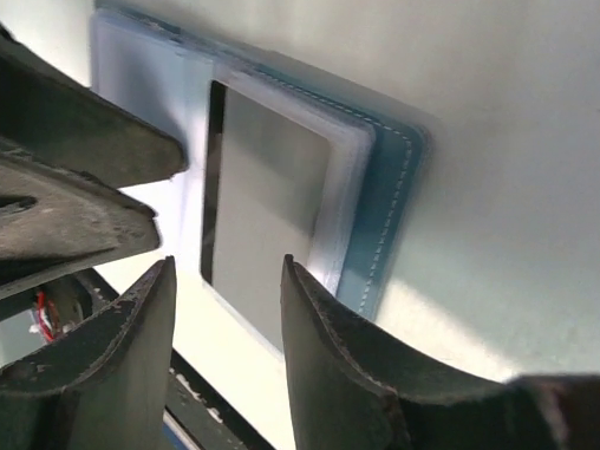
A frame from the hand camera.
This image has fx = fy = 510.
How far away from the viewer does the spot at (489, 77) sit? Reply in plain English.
Seen from the camera, the spot at (489, 77) lies at a depth of 11.5 cm.
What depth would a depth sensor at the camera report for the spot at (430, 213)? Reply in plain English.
The camera's distance to the spot at (430, 213) comes out to 13.7 cm.
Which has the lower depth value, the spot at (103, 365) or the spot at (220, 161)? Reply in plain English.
In the depth comparison of the spot at (103, 365) and the spot at (220, 161), the closer one is the spot at (103, 365).
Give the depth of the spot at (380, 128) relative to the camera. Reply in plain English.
In camera coordinates, the spot at (380, 128) has a depth of 13.5 cm.
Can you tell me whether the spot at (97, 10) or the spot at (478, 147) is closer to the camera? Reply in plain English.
In this photo, of the spot at (97, 10) and the spot at (478, 147), the one closer to the camera is the spot at (478, 147).
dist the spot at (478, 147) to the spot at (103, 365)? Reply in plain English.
The vector from the spot at (478, 147) to the spot at (103, 365) has a length of 9.4 cm.
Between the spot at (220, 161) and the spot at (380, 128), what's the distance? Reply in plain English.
The distance separating the spot at (220, 161) and the spot at (380, 128) is roughly 6.4 cm.
